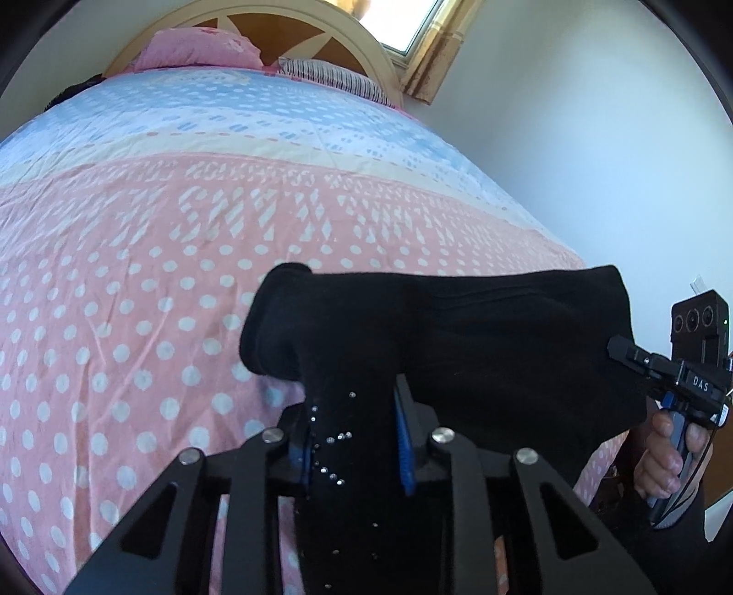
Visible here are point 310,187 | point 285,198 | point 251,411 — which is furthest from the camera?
point 310,187

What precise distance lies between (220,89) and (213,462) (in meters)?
0.766

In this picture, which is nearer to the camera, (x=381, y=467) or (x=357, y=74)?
(x=381, y=467)

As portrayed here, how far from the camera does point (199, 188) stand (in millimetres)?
196

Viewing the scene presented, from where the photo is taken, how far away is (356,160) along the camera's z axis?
35.9 centimetres

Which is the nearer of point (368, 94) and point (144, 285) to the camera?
point (144, 285)

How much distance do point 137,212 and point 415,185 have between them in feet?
1.178

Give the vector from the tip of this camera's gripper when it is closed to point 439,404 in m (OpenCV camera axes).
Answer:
(0.041, 0.012, 0.001)

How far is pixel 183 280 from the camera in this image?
14.1 centimetres

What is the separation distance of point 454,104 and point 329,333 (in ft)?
7.330

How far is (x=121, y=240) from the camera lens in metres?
0.136

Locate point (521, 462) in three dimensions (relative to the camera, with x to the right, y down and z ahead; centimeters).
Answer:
(4.6, 4.3, 6.1)

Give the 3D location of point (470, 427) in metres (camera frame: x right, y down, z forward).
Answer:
(0.058, 0.060, 0.128)

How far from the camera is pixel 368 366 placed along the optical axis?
10.7 cm

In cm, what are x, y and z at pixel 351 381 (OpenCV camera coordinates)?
(-0.3, 2.5, 10.0)

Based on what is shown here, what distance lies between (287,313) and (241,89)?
2.440 feet

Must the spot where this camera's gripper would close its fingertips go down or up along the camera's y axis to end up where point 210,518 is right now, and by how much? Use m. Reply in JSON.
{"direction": "down", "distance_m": 0.020}

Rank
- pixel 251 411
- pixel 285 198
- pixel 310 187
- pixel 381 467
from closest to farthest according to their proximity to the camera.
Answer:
pixel 381 467 < pixel 251 411 < pixel 285 198 < pixel 310 187

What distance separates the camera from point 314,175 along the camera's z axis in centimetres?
28.1

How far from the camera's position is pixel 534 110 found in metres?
1.212

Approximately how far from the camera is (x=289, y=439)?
7.9 cm

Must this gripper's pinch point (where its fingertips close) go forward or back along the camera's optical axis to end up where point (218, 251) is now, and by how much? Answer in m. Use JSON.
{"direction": "forward", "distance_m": 0.035}

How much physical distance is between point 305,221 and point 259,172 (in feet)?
0.291

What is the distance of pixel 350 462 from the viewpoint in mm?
80

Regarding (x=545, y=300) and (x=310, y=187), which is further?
(x=310, y=187)

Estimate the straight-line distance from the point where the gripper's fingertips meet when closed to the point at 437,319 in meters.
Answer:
0.062

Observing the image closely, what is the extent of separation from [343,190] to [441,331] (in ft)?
0.649
